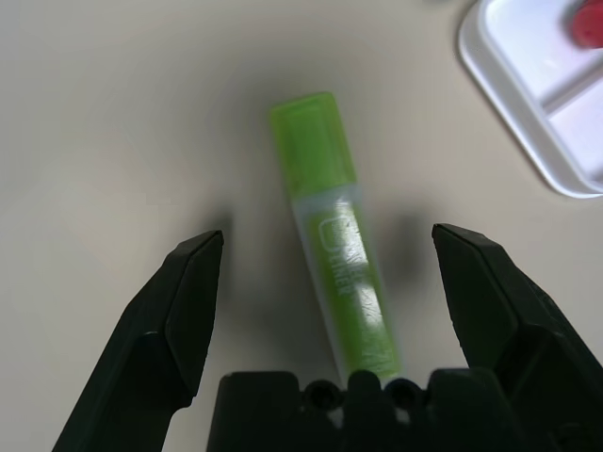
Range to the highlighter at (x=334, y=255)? 13.5 cm
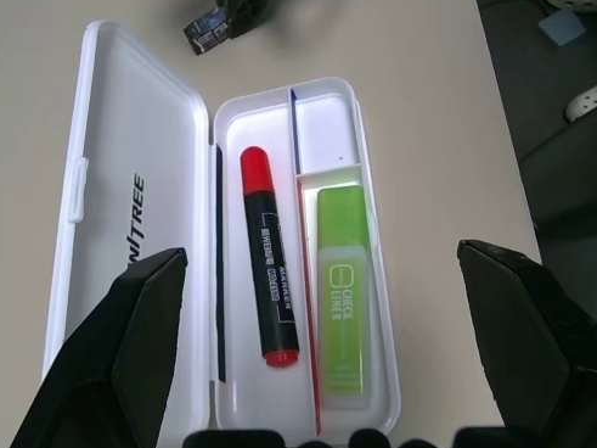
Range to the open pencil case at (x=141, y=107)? 24.2 cm
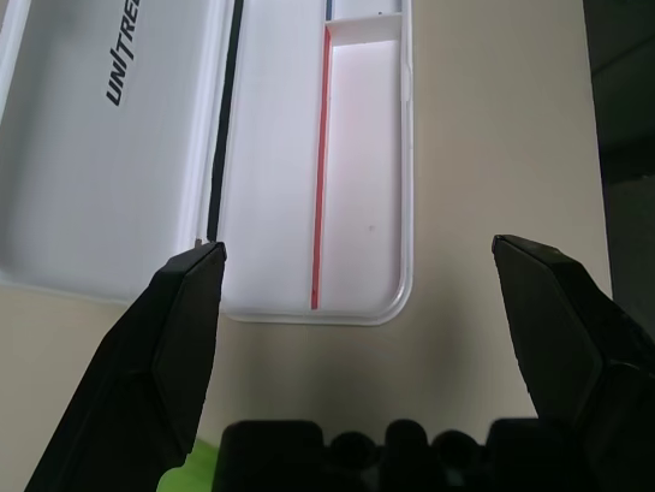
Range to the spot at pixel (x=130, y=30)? 18.2 cm
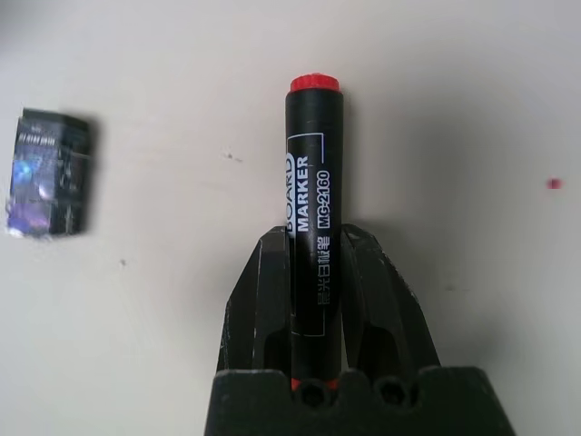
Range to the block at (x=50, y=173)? 11.9 cm
